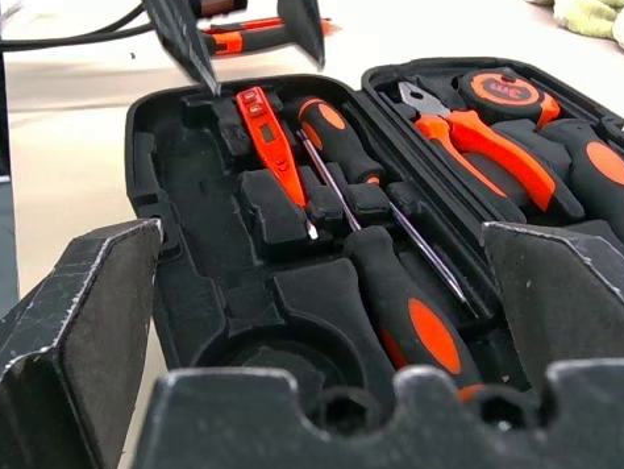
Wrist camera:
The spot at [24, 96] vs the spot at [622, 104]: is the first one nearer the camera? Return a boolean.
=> True
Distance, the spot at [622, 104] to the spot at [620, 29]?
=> 5.0 inches.
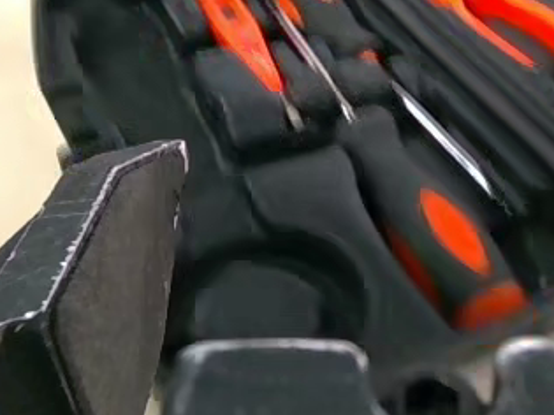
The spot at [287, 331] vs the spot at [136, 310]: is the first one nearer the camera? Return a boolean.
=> False
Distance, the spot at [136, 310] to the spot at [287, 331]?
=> 4.2 inches.
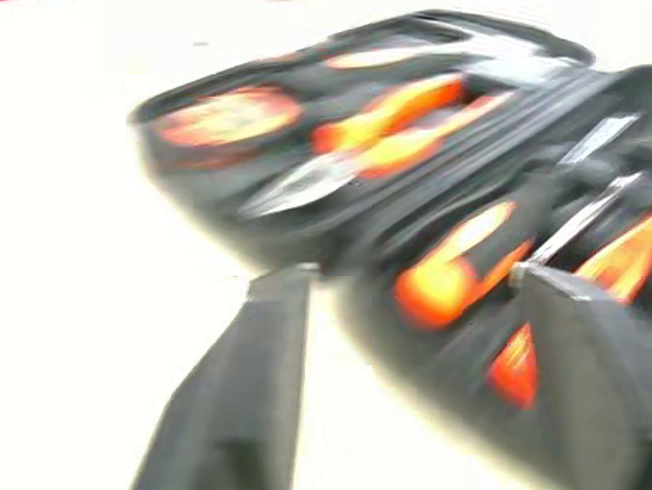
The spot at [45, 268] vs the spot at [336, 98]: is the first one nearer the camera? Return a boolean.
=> True
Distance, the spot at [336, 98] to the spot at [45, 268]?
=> 5.6 inches.
